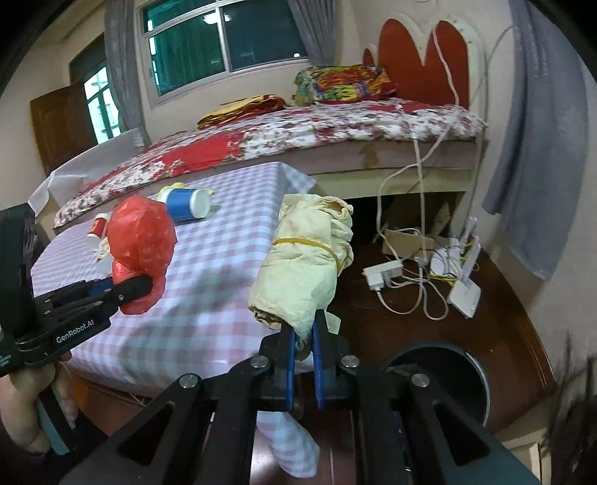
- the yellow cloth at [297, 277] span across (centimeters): 4.1
